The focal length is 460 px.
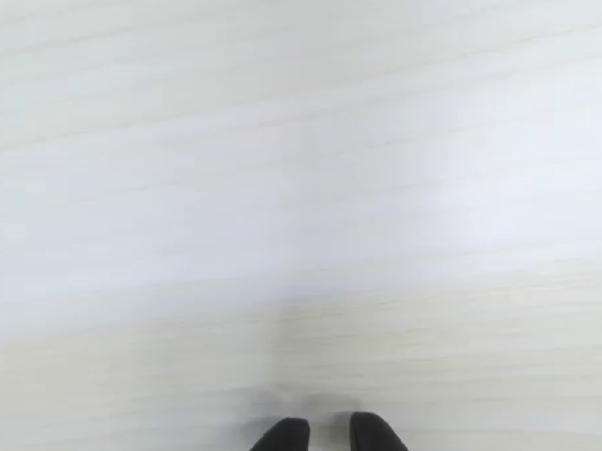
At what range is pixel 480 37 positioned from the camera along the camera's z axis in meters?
0.14

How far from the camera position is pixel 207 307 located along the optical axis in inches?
5.14

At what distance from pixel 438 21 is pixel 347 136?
0.04 m

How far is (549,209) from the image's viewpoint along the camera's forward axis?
0.13m

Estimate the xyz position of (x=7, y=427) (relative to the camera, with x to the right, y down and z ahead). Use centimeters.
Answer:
(-9.2, 6.3, 13.1)

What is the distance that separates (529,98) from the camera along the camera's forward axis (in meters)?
0.13

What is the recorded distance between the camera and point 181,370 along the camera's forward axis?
0.423 feet

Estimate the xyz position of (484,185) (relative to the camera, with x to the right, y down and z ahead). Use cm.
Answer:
(4.9, -1.0, 13.0)

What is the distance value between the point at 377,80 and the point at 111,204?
0.278 feet

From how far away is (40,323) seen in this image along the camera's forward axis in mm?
135

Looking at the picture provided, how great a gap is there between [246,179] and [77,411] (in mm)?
88

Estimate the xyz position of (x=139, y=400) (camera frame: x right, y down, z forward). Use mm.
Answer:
(-49, 52, 130)

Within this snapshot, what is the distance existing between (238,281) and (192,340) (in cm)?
2.2

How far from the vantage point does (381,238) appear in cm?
13.1

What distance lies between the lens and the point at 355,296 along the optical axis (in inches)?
5.07

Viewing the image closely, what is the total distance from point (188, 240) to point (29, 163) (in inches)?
2.23

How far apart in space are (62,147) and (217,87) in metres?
0.05

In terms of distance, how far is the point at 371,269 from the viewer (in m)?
0.13
